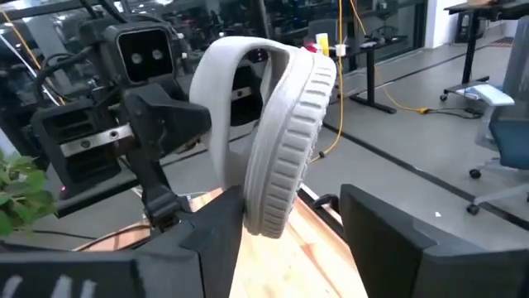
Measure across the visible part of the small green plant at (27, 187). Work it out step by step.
Physical size ≈ 12.1 cm
Opposite edges: (27, 156), (27, 229)
Size in pixels = 229 - 156 = 73 px
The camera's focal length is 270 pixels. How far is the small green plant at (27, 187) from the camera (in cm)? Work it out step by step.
Depth = focal length * physical size / size in pixels = 270 * 12.1 / 73 = 44.8 cm
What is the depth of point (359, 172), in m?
2.383
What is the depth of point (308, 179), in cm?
244.6
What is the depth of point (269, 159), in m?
0.094
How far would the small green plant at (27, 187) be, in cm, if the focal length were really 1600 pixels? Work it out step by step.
Depth = focal length * physical size / size in pixels = 1600 * 12.1 / 73 = 265.2 cm
